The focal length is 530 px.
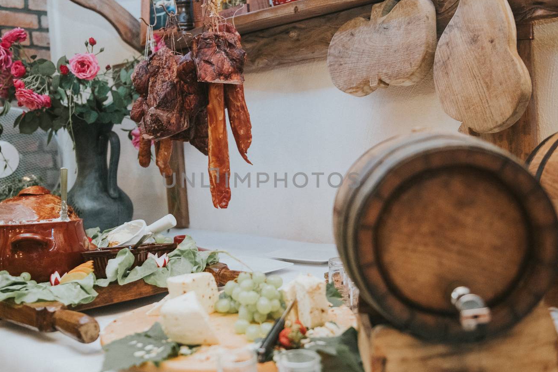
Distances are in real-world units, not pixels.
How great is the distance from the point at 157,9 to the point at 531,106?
1.40 m

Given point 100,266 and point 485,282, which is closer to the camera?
point 485,282

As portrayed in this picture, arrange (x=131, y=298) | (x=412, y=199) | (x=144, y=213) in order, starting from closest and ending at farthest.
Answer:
(x=412, y=199) < (x=131, y=298) < (x=144, y=213)

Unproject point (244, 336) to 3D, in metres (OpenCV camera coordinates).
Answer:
(-0.05, 0.22, 0.78)

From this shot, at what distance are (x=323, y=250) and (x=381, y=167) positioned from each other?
1.05m

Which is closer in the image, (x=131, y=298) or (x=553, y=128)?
(x=131, y=298)

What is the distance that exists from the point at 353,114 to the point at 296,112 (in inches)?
9.3

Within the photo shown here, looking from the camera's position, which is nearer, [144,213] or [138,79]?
[138,79]

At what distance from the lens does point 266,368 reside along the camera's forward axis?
68 centimetres

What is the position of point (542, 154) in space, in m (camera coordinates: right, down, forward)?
(0.43, -0.05, 0.89)

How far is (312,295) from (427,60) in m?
0.76

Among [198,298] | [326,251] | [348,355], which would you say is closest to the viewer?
[348,355]

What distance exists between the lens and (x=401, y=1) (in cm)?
129

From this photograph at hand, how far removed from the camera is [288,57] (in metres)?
1.72

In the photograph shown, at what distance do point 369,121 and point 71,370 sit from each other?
1.13 m

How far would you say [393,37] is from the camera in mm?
1310

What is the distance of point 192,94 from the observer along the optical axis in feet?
4.23

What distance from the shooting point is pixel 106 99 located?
72.7 inches

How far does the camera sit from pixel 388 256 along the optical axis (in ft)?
1.87

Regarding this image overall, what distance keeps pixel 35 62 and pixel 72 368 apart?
1.33 metres

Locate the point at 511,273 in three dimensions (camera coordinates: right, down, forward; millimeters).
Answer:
(250, 94, 585)

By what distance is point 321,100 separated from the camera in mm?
1730

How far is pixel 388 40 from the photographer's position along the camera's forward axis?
51.8 inches
